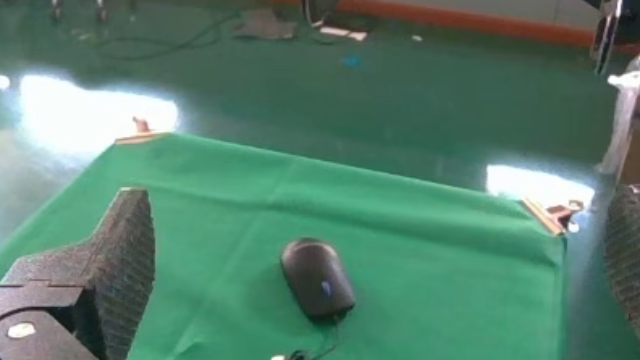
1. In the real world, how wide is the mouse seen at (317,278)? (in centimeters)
5.9cm.
